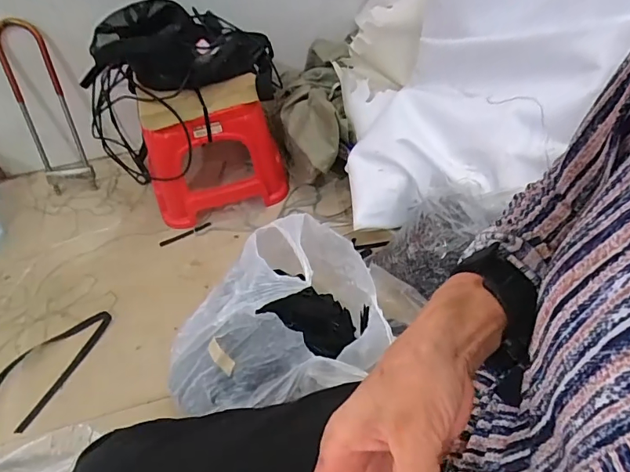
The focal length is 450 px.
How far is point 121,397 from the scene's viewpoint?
0.801 meters

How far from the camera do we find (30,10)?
3.139ft

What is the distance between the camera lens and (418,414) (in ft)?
0.689

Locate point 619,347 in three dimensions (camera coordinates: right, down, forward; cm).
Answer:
(11.8, 4.4, 17.4)

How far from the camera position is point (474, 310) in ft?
0.894

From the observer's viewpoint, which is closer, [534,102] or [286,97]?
[534,102]

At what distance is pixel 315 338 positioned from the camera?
72.0cm

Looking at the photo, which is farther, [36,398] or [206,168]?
[206,168]

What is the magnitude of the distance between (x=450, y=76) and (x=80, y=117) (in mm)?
900

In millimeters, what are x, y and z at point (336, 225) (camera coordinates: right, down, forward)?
(51, -24, 1072)

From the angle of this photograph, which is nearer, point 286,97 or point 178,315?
point 178,315

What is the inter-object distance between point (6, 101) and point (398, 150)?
0.935m

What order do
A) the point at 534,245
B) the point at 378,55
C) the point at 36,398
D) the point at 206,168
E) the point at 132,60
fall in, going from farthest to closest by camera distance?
the point at 206,168
the point at 378,55
the point at 132,60
the point at 36,398
the point at 534,245

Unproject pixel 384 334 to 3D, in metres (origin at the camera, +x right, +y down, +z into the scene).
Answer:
(0.094, 0.134, 0.614)

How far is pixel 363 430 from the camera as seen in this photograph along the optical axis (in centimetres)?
22.3

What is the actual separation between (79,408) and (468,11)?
3.434 ft

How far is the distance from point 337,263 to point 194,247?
45.8 centimetres

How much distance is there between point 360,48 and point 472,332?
0.981 metres

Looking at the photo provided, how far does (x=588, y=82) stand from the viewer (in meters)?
0.773

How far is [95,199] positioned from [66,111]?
227mm

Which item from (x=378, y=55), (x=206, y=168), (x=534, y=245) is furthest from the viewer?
(x=206, y=168)

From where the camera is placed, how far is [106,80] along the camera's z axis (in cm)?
103.3

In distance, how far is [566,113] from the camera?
79.1cm
